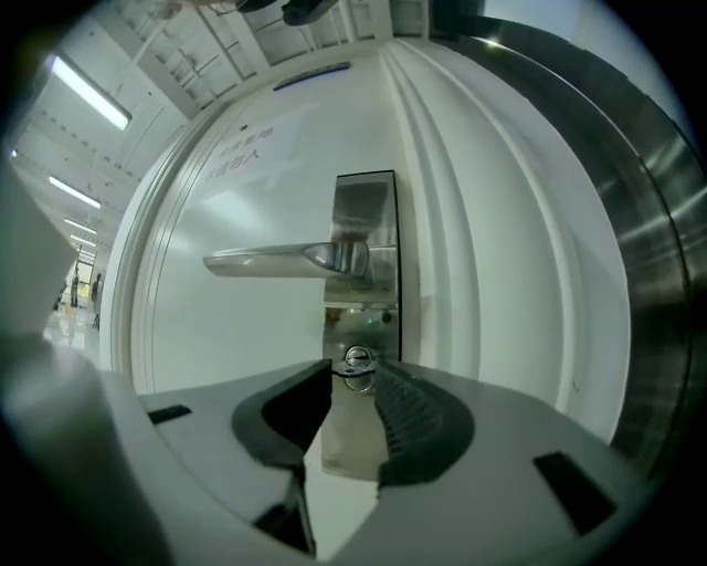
sensor-to-lever handle distance (millimetres) = 98
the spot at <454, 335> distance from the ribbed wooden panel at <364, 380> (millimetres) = No ribbed wooden panel in view
steel lock plate position in the image = <365, 220>
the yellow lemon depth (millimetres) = No yellow lemon in view
the spot at <473, 146> distance from lens (millimetres) = 114
est. distance the spot at <408, 248> to the spot at <443, 263> (millimetres) = 43
